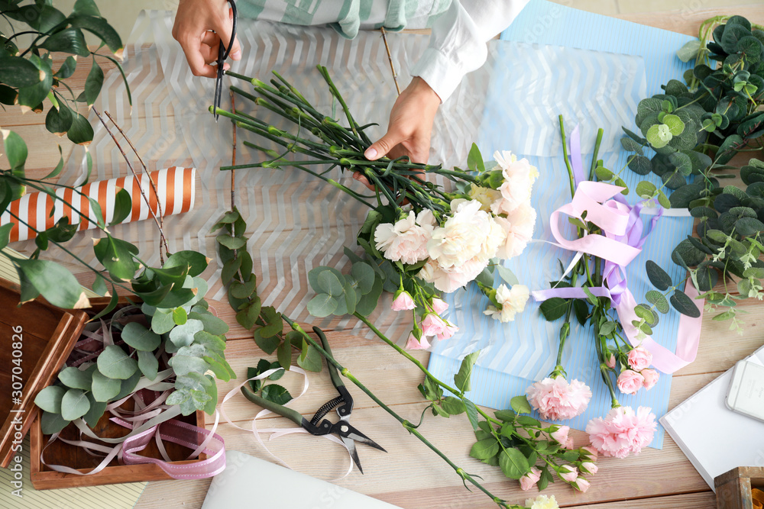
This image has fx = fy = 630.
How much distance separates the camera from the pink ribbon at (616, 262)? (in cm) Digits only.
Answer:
78.7
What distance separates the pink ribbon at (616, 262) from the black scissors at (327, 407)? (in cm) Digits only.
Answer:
39.8
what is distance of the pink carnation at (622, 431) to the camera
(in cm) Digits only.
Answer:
72.1
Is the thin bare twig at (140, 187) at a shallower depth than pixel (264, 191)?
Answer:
Yes.
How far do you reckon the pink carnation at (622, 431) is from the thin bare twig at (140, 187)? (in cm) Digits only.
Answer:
59.6
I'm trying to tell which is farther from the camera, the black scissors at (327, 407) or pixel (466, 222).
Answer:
black scissors at (327, 407)
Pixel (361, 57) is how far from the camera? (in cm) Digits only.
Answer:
84.6
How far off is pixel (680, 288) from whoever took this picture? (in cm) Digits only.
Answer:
82.9
